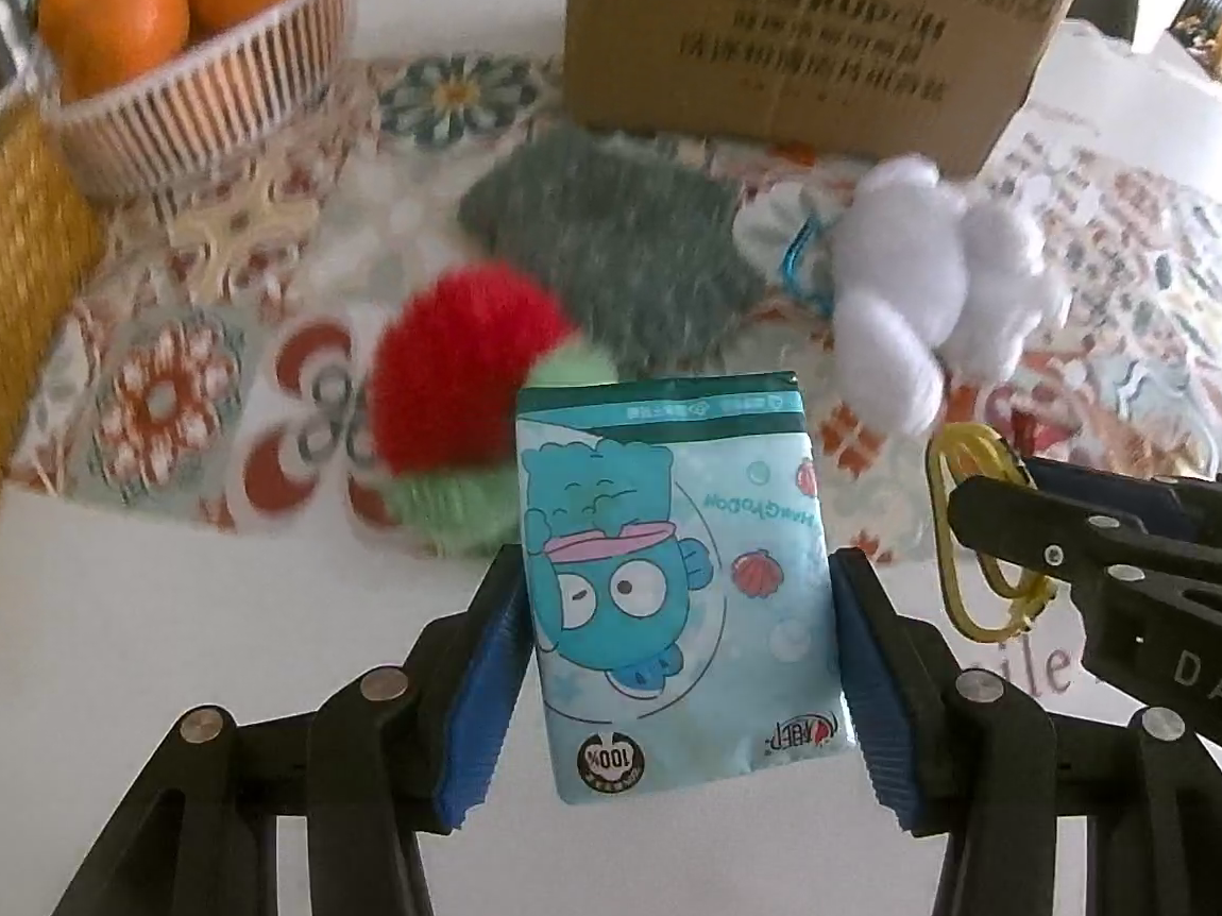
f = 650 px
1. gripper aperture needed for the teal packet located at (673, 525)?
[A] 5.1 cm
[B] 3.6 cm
A
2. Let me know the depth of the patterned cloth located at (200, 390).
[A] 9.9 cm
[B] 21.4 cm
B
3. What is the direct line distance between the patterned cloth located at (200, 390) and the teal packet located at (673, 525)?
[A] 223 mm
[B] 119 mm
A
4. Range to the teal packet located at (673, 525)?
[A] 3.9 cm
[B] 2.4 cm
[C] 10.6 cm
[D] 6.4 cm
C
